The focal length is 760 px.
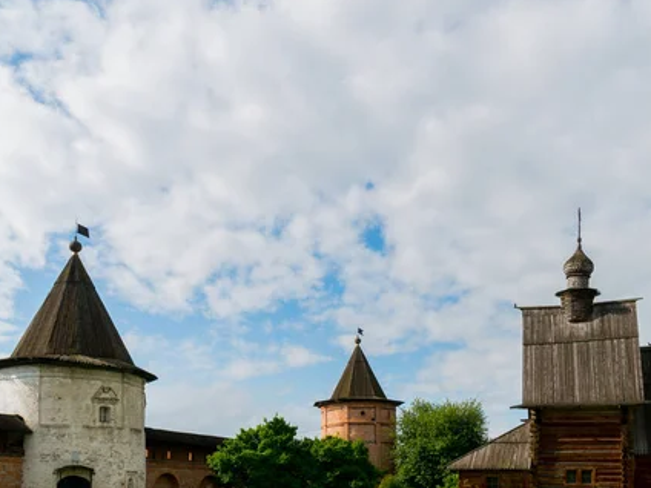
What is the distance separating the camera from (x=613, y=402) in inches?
959

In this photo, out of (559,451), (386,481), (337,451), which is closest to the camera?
(559,451)

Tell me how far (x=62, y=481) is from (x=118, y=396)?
347cm

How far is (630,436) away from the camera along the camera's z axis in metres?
24.7

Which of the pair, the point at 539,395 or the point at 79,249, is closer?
the point at 539,395

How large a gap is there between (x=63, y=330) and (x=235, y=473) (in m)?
8.59

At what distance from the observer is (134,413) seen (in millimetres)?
29451

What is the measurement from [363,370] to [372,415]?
2.85 metres

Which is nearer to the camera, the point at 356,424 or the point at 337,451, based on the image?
the point at 337,451

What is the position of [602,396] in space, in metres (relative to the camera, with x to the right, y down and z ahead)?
(9.24, 5.10, 24.70)

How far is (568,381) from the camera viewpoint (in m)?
25.5

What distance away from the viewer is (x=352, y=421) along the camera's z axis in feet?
149

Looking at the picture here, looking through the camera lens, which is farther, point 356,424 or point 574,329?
point 356,424

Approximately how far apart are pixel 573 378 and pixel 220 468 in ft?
46.0

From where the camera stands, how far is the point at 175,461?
107 feet

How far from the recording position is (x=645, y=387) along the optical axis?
26.6 metres

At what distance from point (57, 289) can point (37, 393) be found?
4.92 m

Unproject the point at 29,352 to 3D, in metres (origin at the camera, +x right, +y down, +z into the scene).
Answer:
(-10.71, 3.95, 28.17)

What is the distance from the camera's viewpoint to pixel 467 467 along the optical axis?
2606 centimetres

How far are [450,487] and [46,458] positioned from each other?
21064 mm

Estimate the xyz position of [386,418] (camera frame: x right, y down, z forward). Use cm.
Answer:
(369, 1060, 4573)

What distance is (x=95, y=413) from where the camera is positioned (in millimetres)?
27858

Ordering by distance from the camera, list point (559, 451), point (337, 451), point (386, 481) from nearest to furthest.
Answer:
point (559, 451)
point (337, 451)
point (386, 481)
